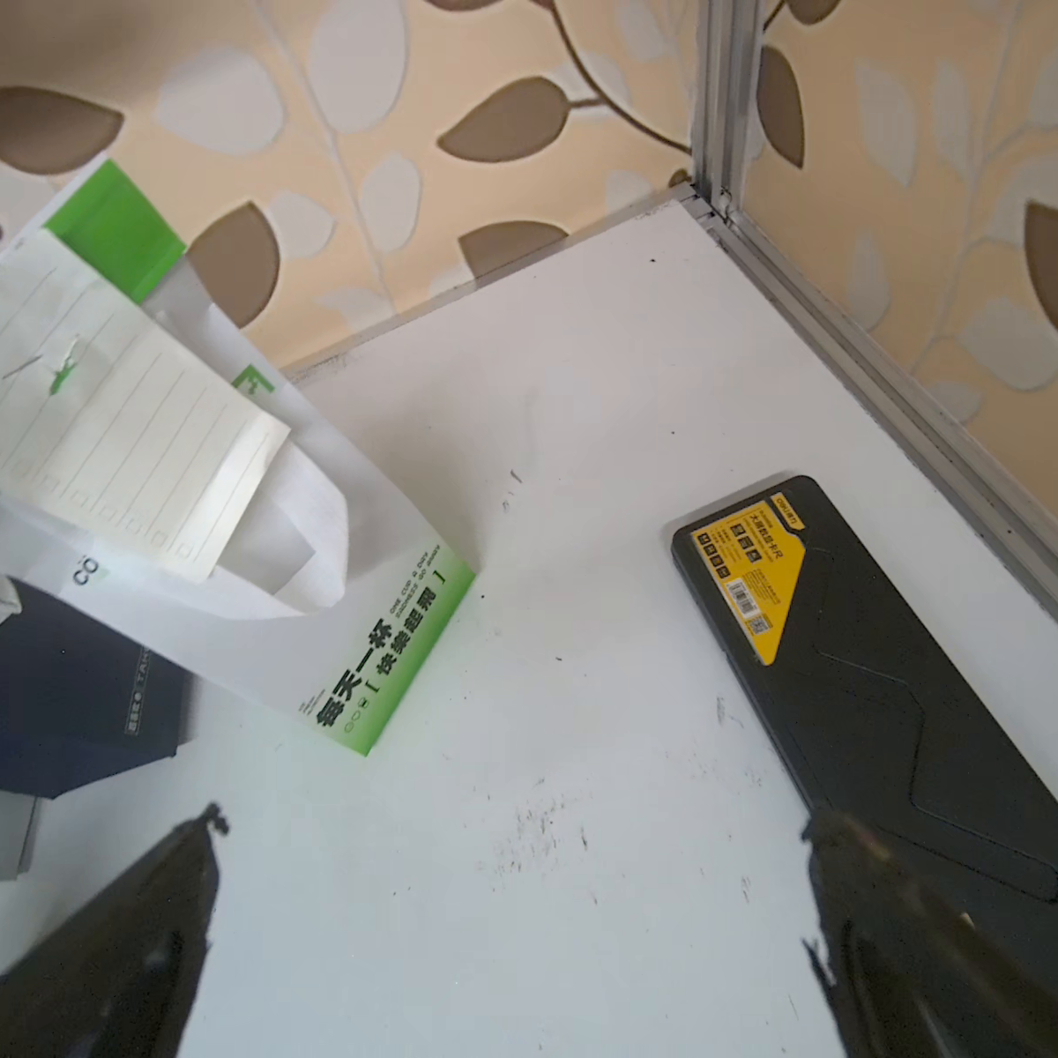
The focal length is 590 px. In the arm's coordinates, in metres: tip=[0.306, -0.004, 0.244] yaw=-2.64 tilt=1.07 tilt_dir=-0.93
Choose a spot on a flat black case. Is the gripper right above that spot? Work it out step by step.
Flat black case: at (923, 715)
Where the gripper would land: (623, 913)
Gap right in the image ≈ 0.147 m
Gap up in the image ≈ 0.071 m
Image right, in the arm's axes = (cos(yaw), sin(yaw)) = (cos(-2.64), sin(-2.64)) = (-0.877, -0.481)
Image up, in the arm's axes = (-sin(yaw), cos(yaw)) = (0.481, -0.877)
Move = gap right × image right + gap up × image up = 0.147 × (-0.877, -0.481) + 0.071 × (0.481, -0.877) = (-0.095, -0.133) m
Goal = tip + move = (0.306, -0.004) + (-0.095, -0.133) = (0.211, -0.137) m
Distance to move = √((-0.095)² + (-0.133)²) = 0.163 m
Lined up (within 0.02 m)? 0.163 ≥ 0.02, so no
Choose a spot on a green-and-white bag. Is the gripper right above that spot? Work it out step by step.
Green-and-white bag: at (375, 640)
Where the gripper would land: (623, 913)
Gap right in the image ≈ -0.117 m
Gap up in the image ≈ 0.117 m
Image right, in the arm's axes = (cos(yaw), sin(yaw)) = (cos(-2.64), sin(-2.64)) = (-0.877, -0.481)
Image up, in the arm's axes = (-sin(yaw), cos(yaw)) = (0.481, -0.877)
Move = gap right × image right + gap up × image up = -0.117 × (-0.877, -0.481) + 0.117 × (0.481, -0.877) = (0.159, -0.046) m
Goal = tip + move = (0.306, -0.004) + (0.159, -0.046) = (0.465, -0.050) m
Distance to move = √(0.159² + (-0.046)²) = 0.166 m
Lined up (within 0.02 m)? 0.166 ≥ 0.02, so no
